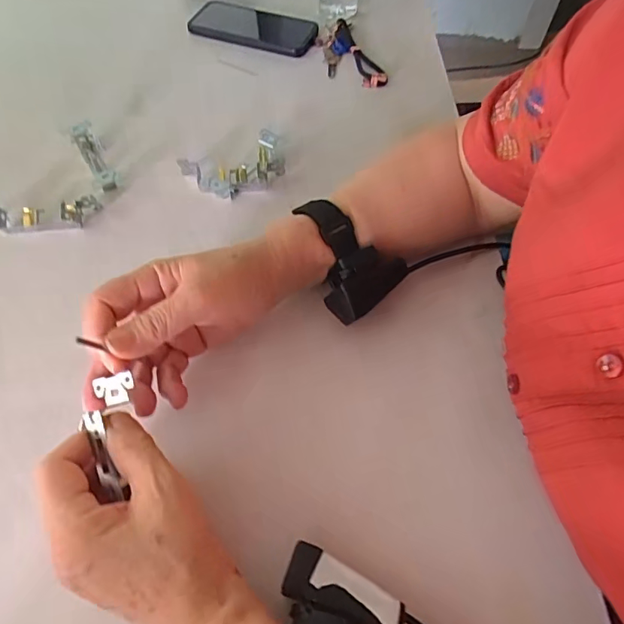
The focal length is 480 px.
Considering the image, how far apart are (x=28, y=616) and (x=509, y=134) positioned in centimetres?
45.3

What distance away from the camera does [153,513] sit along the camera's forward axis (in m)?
0.248

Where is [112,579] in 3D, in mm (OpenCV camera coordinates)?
(-98, 132, 235)

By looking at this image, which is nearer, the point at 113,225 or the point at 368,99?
the point at 113,225

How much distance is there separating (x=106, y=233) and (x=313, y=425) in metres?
0.269

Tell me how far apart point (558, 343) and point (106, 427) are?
10.51 inches

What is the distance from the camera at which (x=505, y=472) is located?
35.8 cm

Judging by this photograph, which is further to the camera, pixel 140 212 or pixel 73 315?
pixel 140 212

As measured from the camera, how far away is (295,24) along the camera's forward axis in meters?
0.668

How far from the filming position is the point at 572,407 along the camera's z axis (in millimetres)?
249

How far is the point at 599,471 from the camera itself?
0.222 metres

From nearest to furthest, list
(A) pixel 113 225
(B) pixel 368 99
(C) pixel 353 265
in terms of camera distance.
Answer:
(C) pixel 353 265, (A) pixel 113 225, (B) pixel 368 99

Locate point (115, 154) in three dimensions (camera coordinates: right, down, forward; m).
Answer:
(-0.213, -0.171, 0.516)

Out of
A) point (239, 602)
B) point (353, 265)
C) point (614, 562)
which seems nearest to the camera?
point (614, 562)

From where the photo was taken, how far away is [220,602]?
9.52 inches

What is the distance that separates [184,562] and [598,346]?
241mm

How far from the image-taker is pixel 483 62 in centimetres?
222.1

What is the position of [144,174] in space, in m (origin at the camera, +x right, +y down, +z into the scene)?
(-0.182, -0.149, 0.518)

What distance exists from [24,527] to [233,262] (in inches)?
8.92

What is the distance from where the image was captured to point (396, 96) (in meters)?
0.585

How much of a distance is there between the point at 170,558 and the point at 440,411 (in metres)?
0.229

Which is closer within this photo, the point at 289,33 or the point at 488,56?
the point at 289,33

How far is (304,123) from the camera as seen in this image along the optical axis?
0.564 m
